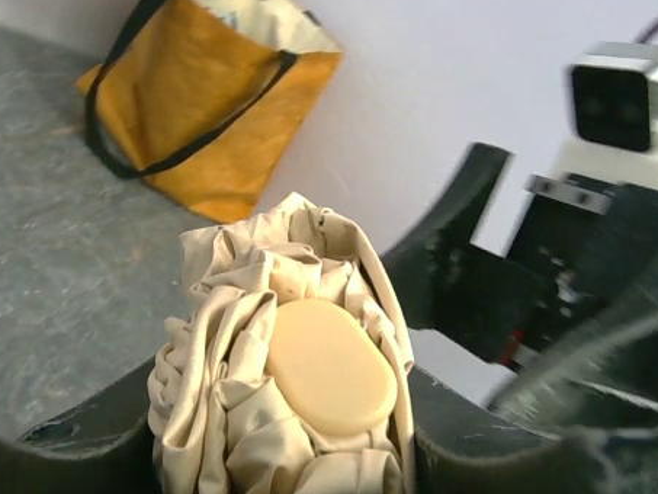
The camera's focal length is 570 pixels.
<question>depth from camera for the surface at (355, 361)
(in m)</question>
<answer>0.089</answer>
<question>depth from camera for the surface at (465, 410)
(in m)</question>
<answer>0.085</answer>
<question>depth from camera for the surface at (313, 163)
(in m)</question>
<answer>0.875</answer>
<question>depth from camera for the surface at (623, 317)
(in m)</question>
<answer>0.208</answer>
